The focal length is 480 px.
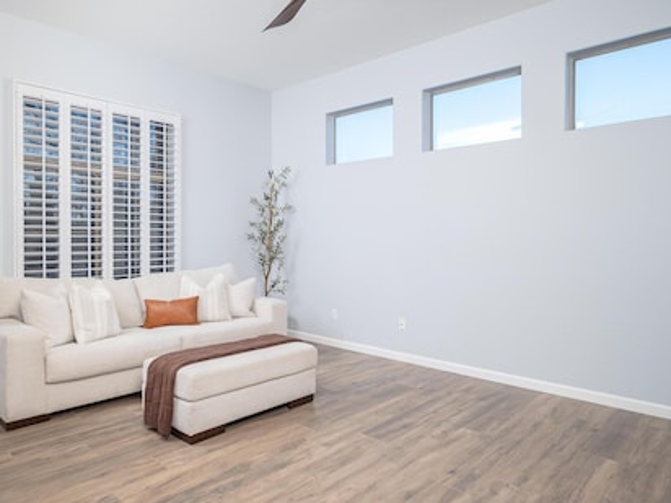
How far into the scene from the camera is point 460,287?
458 cm

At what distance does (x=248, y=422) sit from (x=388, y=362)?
197cm

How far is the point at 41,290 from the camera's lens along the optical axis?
364 centimetres

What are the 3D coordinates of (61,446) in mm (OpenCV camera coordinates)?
(-1642, 1160, 2819)

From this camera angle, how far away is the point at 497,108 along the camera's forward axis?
4.43m

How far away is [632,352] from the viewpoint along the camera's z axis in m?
3.76

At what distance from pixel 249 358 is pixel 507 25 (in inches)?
138

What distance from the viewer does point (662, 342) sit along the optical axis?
3.65 m

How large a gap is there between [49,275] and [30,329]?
3.81 ft

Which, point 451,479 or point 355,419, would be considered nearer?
point 451,479

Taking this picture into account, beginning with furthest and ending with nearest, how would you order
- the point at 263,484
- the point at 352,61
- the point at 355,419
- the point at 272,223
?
the point at 272,223
the point at 352,61
the point at 355,419
the point at 263,484

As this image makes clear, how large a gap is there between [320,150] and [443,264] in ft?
6.73

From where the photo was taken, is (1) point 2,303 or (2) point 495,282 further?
(2) point 495,282

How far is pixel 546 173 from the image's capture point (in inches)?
160

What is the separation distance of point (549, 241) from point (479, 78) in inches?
63.6

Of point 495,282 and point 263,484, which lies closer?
point 263,484

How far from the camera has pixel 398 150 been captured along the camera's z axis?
4962mm

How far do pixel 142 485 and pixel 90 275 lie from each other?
255 centimetres

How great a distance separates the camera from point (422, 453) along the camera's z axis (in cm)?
296

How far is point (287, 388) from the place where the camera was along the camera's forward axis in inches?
138

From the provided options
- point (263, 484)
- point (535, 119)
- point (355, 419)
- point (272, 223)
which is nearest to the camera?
point (263, 484)

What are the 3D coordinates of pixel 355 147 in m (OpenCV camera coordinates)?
(0.22, -1.22, 5.56)

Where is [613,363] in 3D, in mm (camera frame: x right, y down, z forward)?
(2008, 803, 3842)
